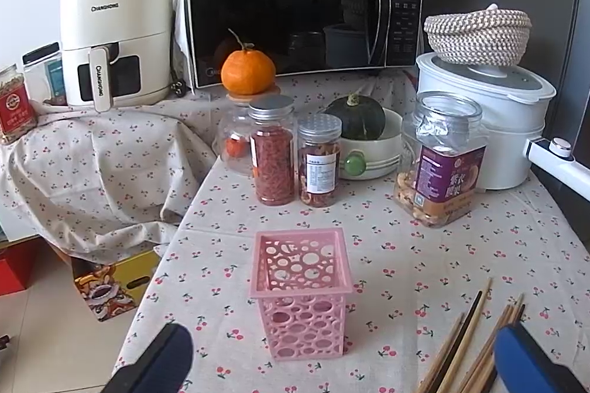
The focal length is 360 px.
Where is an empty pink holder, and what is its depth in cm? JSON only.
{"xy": [302, 295], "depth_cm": 25.6}
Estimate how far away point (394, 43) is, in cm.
64.8
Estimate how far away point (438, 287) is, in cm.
39.8
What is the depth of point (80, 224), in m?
0.584
